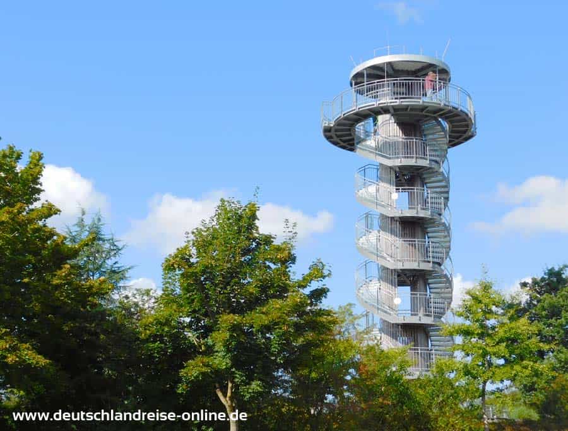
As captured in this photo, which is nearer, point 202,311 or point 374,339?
point 202,311

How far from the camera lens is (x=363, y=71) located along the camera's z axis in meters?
44.0

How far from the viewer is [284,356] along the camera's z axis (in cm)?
2697

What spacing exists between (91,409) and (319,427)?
8.41 meters

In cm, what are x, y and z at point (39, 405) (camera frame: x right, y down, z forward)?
(-871, 676, 2862)

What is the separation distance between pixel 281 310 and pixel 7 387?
10.1 m

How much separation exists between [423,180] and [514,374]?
14483mm

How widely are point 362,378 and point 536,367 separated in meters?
7.10

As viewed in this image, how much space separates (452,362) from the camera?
32.2 metres

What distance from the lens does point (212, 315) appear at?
1070 inches

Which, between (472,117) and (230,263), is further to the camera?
(472,117)

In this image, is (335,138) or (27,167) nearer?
(27,167)

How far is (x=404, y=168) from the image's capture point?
4275 cm

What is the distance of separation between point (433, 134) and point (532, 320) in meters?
14.8

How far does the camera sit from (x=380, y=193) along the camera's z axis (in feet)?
138

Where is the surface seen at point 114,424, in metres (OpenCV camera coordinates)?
(-5.95, 7.35, 28.20)

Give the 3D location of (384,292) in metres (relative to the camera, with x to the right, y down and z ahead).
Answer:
(5.12, 3.96, 41.09)

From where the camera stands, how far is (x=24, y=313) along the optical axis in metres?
25.9

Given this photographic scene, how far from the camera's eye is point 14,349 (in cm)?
2352

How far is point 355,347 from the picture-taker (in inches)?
1267

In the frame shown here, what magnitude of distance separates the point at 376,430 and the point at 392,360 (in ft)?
12.0
